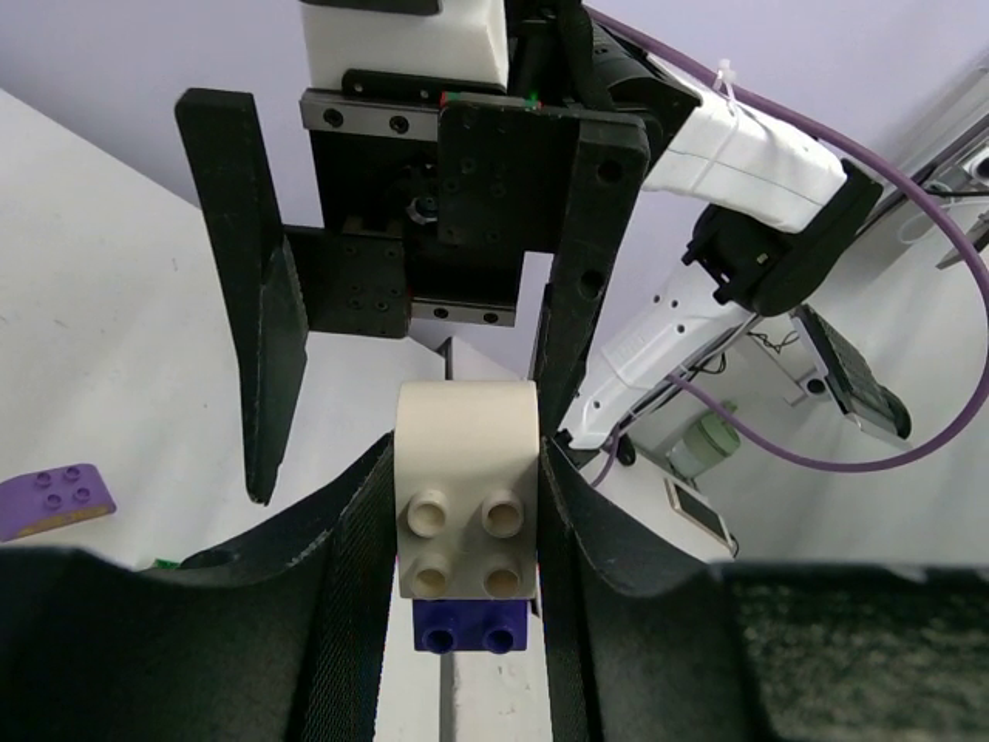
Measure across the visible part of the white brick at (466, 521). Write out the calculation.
True span ≈ 4.9 cm
Edge pixels: (466, 382), (466, 600)
Span in pixels = 600 - 382 = 218 px
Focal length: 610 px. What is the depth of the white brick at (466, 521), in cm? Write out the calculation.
Depth = focal length × true span / span in pixels = 610 × 4.9 / 218 = 13.7 cm
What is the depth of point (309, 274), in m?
0.217
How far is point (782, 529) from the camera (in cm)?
115.1
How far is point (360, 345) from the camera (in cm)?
73.9
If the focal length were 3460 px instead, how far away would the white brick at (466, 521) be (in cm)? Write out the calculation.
Depth = focal length × true span / span in pixels = 3460 × 4.9 / 218 = 77.8 cm
